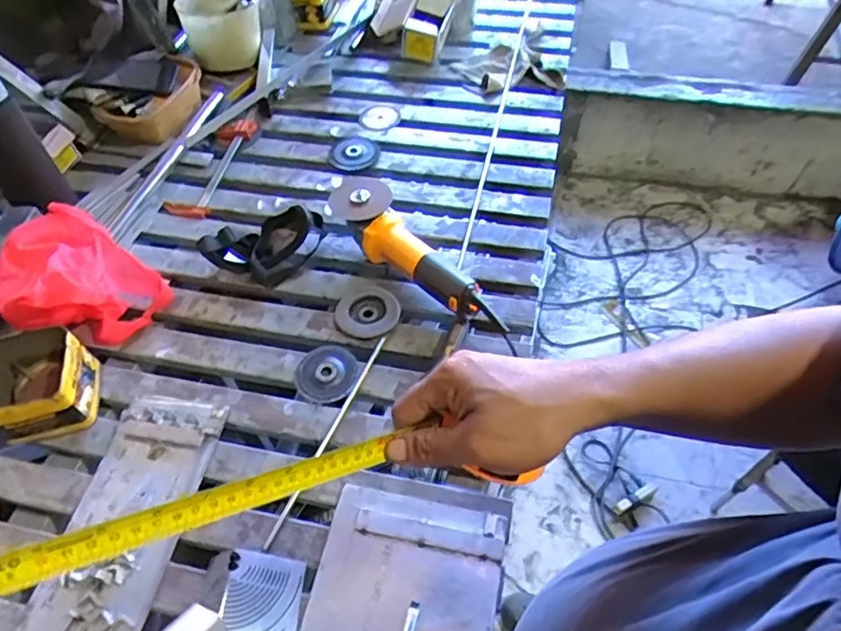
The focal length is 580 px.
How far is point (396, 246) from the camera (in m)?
0.86
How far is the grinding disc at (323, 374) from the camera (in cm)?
82.2
